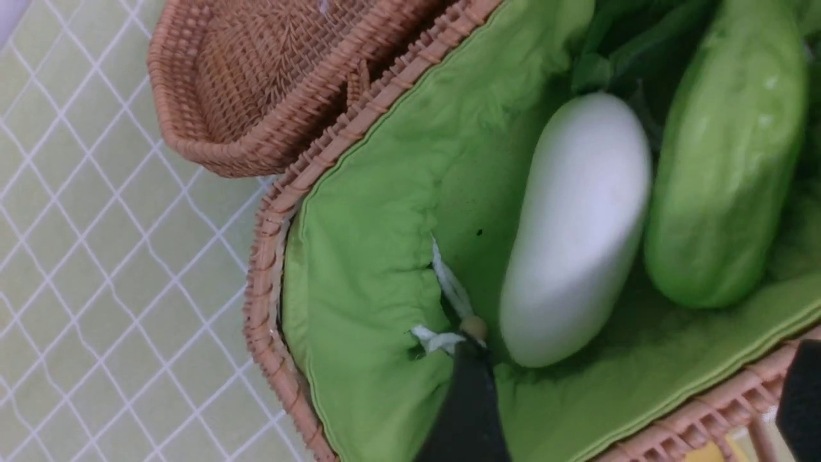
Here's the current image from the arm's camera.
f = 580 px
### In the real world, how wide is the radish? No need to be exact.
That'd be about 5 centimetres.

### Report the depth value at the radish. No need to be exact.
Roughly 24 centimetres.

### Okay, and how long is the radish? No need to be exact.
Looks like 12 centimetres.

